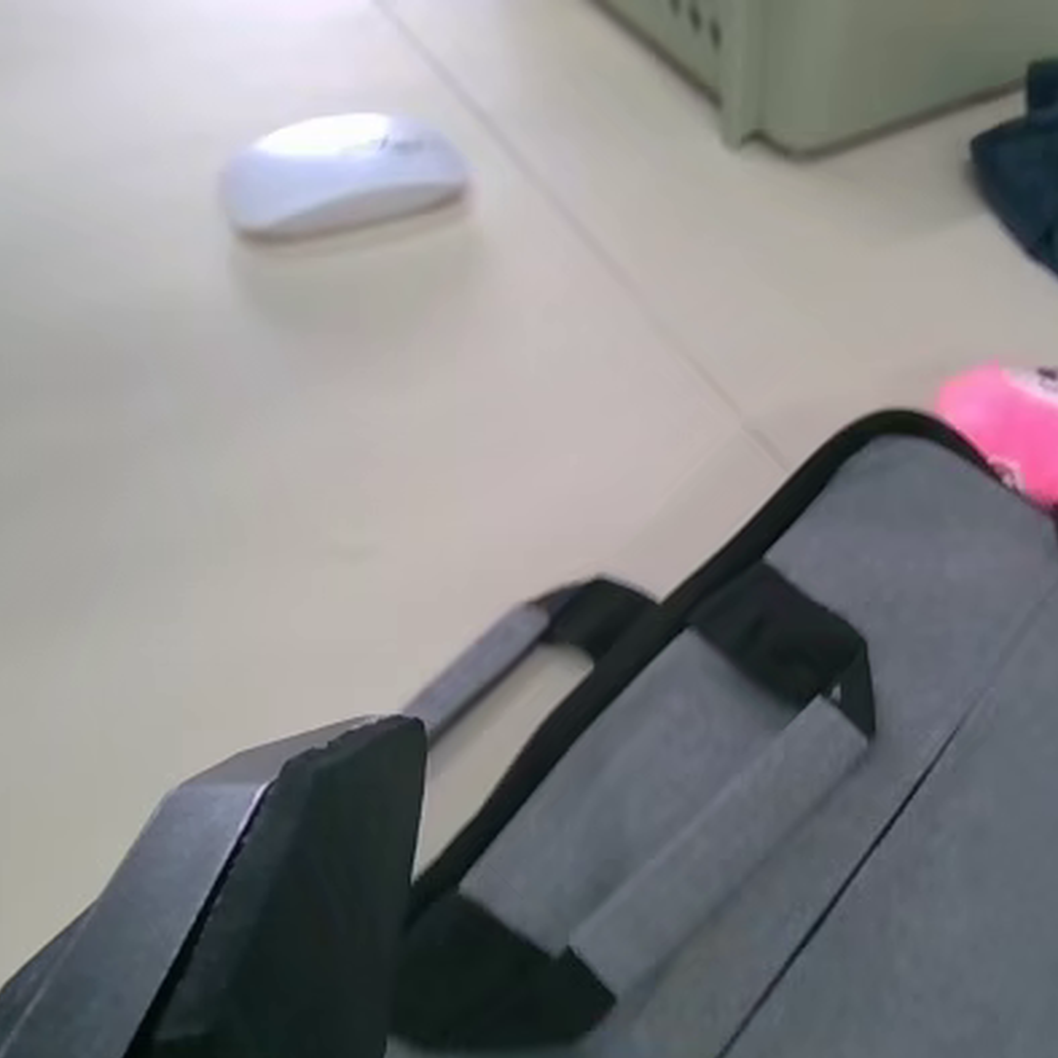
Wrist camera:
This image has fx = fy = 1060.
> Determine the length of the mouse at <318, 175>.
10.9 centimetres
